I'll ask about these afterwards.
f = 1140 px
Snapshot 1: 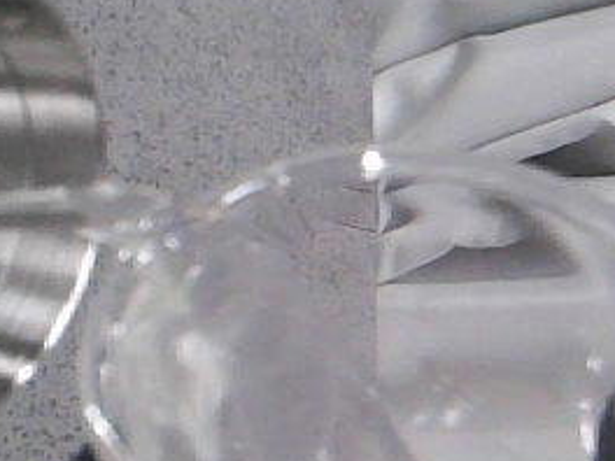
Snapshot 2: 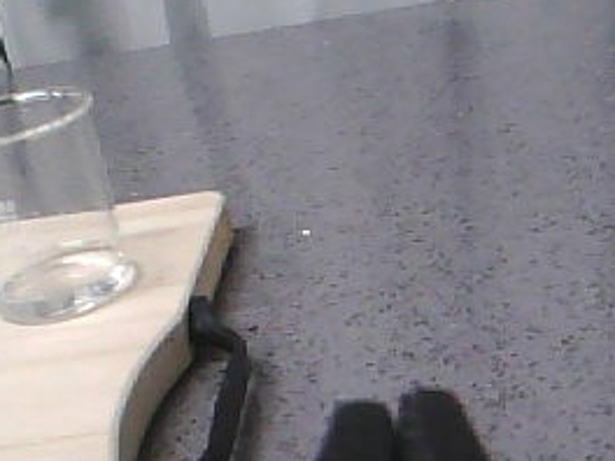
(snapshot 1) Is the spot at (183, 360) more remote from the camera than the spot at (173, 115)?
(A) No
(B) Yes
(A)
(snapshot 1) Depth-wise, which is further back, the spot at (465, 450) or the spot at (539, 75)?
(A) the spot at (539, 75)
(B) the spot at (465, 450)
(A)
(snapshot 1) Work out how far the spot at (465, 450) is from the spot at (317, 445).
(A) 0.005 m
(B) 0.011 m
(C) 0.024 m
(C)
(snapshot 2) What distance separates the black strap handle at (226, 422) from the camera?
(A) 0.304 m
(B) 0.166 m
(A)
